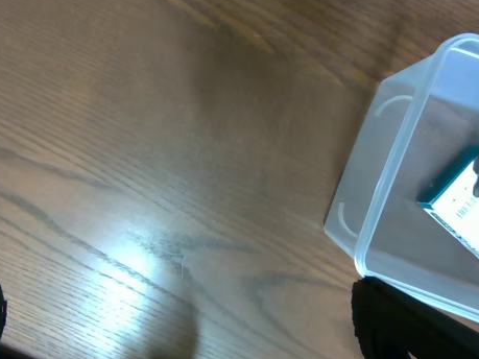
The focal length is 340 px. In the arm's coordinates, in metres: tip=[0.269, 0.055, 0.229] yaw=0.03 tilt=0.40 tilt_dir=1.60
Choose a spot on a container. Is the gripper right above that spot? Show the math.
Container: at (448, 100)
Spot straight below the gripper: (188, 196)
Gap right in the picture: about 0.250 m
Gap up in the picture: about 0.096 m
Picture right, in the arm's axes = (cos(yaw), sin(yaw)) = (cos(0.03), sin(0.03)) = (1.000, 0.030)
Picture up, in the arm's axes = (-sin(yaw), cos(yaw)) = (-0.030, 1.000)
Move = gap right * picture right + gap up * picture up = 0.250 * (1.000, 0.030) + 0.096 * (-0.030, 1.000) = (0.247, 0.104) m
New position = tip + move = (0.269, 0.055) + (0.247, 0.104) = (0.516, 0.159) m
Length of the move = sqrt(0.247^2 + 0.104^2) = 0.268 m
Lined up (within 0.02 m)? 0.268 >= 0.02, so no
